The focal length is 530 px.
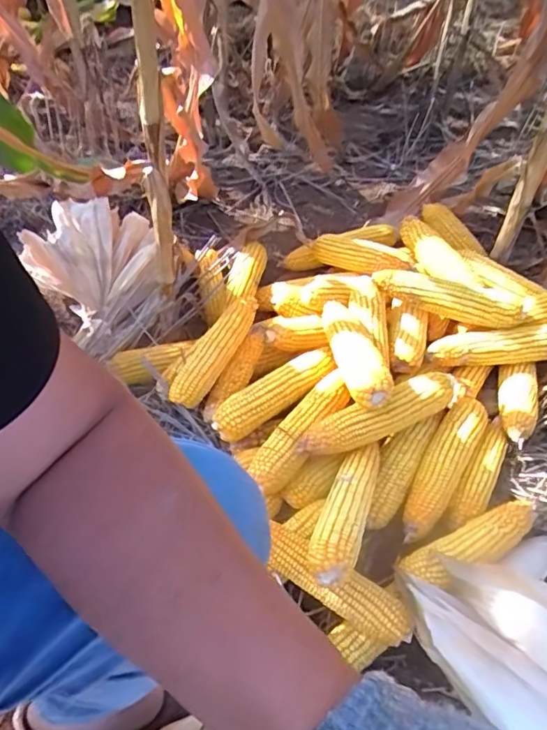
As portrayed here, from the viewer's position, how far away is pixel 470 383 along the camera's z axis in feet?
2.73

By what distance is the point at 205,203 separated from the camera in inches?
46.01

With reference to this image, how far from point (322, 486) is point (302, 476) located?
39mm

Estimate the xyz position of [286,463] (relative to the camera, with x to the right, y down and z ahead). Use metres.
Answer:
(0.017, 0.132, 0.712)

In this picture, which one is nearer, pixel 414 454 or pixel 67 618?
pixel 67 618

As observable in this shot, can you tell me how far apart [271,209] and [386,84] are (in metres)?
0.78

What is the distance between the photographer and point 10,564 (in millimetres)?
331

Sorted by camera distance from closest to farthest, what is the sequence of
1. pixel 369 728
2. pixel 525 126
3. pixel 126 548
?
pixel 369 728
pixel 126 548
pixel 525 126

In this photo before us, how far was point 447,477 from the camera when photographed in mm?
718

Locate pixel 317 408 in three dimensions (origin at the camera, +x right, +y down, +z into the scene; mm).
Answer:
(62, 62, 749)

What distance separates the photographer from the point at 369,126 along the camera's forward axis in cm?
144.2

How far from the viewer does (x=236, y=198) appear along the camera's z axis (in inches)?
46.47

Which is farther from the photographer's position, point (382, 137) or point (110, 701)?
point (382, 137)

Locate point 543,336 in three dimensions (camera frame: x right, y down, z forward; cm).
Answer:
(41.8, -4.5, 81.9)

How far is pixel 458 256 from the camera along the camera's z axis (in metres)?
0.91

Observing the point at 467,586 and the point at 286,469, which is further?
the point at 286,469

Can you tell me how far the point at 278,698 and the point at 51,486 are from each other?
6.11 inches

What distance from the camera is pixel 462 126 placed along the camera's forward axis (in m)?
1.36

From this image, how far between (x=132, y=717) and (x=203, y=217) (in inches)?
36.56

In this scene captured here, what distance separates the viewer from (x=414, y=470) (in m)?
0.74

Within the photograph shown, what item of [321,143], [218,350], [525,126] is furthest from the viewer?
[525,126]

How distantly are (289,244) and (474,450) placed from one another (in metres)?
0.53

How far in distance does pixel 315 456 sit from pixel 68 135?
893 millimetres
